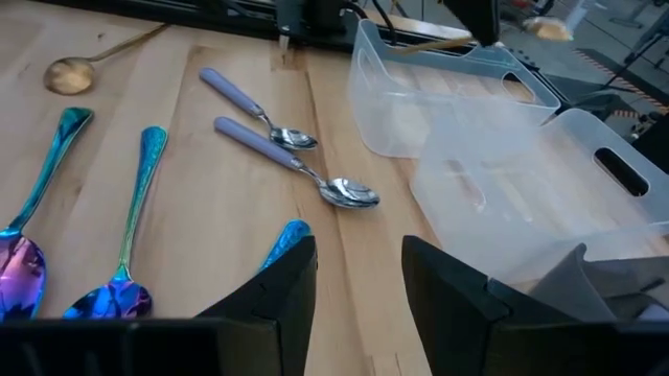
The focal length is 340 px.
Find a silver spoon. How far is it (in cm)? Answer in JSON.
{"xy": [345, 192], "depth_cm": 27.8}
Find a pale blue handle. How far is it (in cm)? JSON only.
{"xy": [210, 76], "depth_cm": 34.3}
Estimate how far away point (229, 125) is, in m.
0.301
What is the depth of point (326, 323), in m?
0.215
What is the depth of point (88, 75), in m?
0.304
